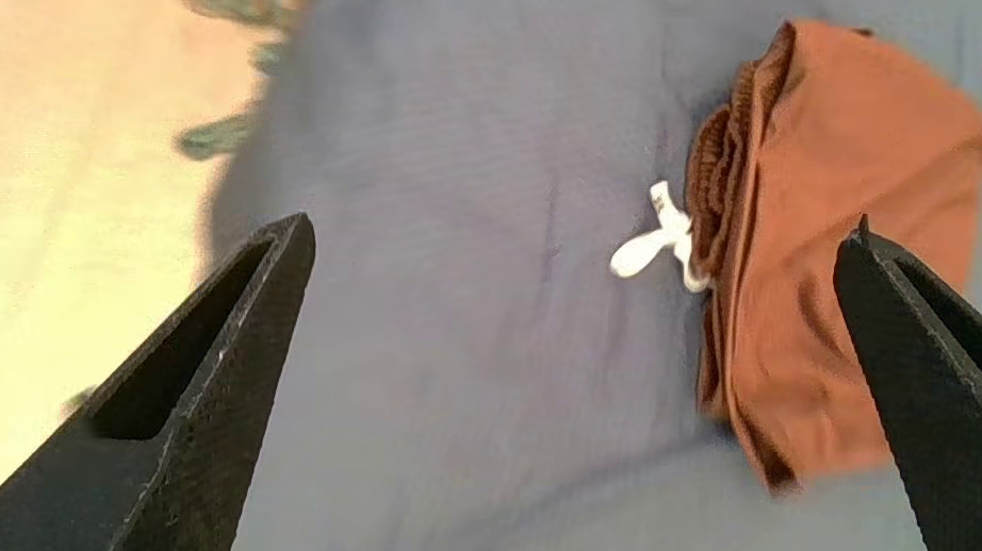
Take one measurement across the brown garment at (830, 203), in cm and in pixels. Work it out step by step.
Physical size ~ 29.4 cm
Opposite edges: (778, 487), (862, 33)
Size in pixels = sqrt((862 - 778)**2 + (487 - 33)**2) = 462 px
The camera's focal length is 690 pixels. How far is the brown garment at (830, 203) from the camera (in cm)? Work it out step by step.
Depth = focal length * physical size / size in pixels = 690 * 29.4 / 462 = 43.9 cm
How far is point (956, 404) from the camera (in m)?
0.086
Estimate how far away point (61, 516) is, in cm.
6.7
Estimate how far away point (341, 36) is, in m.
0.416
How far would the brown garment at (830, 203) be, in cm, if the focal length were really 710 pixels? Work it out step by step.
Depth = focal length * physical size / size in pixels = 710 * 29.4 / 462 = 45.2 cm
